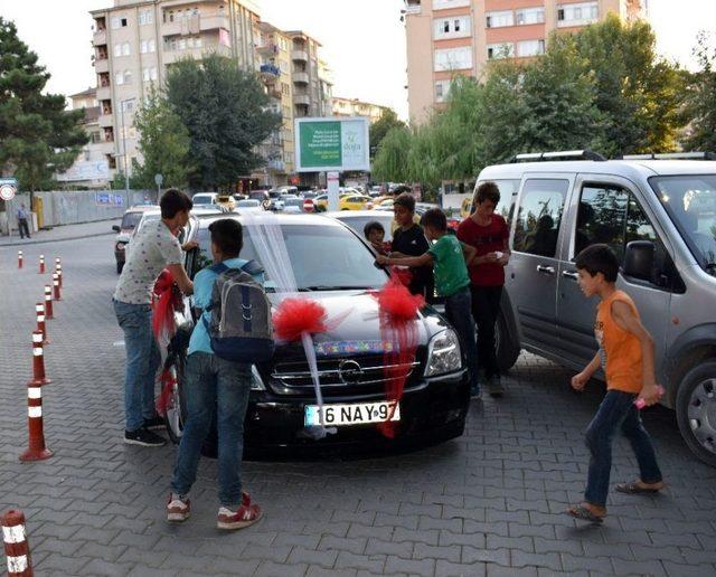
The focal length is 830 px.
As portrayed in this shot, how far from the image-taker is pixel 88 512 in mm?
4922

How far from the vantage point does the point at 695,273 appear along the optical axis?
5535 mm

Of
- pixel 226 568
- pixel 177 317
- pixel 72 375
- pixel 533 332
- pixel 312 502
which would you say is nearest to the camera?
pixel 226 568

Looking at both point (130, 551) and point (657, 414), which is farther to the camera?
point (657, 414)

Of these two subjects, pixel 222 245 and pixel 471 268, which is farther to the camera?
pixel 471 268

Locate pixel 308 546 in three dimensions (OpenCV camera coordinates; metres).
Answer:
(-0.26, 1.34, 4.32)

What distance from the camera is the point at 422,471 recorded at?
5.49 metres

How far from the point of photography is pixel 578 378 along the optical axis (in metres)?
4.62

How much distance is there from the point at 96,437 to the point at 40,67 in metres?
48.0

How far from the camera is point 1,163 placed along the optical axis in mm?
45344

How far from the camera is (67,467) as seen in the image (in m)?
5.81

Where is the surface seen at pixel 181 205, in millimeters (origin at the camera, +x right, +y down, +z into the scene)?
(-1206, -571, 5707)

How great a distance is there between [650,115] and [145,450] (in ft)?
155

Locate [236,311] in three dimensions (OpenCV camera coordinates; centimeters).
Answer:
(-64, 12, 437)

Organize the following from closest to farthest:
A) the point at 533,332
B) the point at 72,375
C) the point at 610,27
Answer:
the point at 533,332
the point at 72,375
the point at 610,27

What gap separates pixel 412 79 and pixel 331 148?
5675cm

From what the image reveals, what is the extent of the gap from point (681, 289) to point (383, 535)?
106 inches

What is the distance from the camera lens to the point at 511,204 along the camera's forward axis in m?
8.17

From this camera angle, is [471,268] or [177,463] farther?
[471,268]

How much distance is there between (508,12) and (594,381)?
7171cm

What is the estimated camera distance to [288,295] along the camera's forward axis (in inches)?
241

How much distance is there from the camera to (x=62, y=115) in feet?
166

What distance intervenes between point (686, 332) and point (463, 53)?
74371mm
